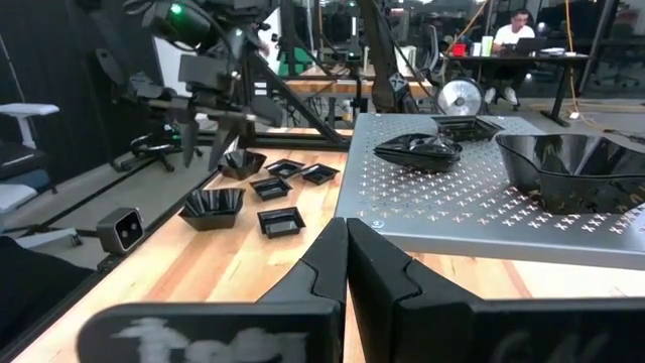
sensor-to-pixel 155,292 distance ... 0.4 m
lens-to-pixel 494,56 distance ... 3.5 m
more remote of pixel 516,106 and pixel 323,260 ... pixel 516,106
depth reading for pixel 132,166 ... 2.7 m
